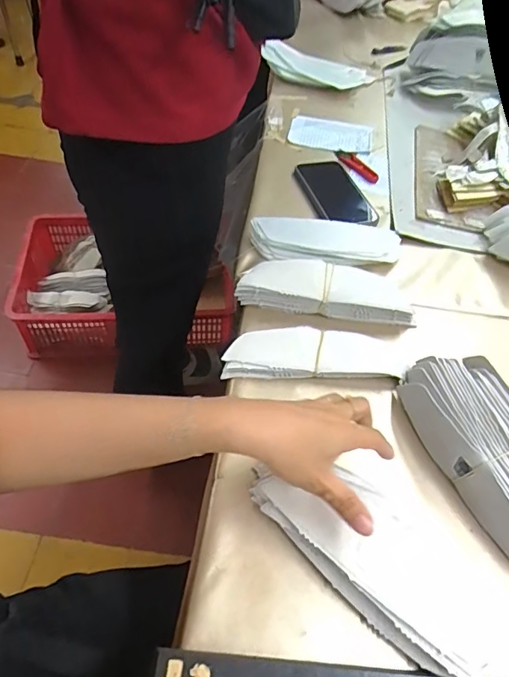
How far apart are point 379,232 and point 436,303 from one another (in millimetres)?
130

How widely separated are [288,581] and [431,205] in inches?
22.67

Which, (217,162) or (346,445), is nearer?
(346,445)

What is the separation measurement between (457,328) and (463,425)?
7.38 inches

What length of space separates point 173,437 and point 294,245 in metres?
0.37

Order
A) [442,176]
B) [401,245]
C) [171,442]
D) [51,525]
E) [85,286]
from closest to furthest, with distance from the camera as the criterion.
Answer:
1. [171,442]
2. [401,245]
3. [442,176]
4. [51,525]
5. [85,286]

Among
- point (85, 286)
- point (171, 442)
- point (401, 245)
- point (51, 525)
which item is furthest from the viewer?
point (85, 286)

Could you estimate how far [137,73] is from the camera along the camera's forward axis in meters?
0.47

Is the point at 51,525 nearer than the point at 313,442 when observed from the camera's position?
No

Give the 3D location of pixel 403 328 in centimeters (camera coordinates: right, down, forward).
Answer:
(18.0, -1.2, 57.3)

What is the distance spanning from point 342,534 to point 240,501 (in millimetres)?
99

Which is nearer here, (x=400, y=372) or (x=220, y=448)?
(x=220, y=448)

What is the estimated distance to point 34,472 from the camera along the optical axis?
1.086 feet

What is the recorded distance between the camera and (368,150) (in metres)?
0.82

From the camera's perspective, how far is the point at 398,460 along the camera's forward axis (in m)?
0.45

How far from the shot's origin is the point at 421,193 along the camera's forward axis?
732 mm

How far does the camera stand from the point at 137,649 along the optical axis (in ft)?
1.44

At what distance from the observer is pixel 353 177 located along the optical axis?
0.75 meters

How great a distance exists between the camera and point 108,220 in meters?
0.59

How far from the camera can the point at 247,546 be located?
0.40 m

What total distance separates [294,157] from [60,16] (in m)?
0.41

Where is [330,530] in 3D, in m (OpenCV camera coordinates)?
(0.061, 0.153, 0.376)

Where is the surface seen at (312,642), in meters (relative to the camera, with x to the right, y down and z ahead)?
(0.045, 0.237, 0.366)
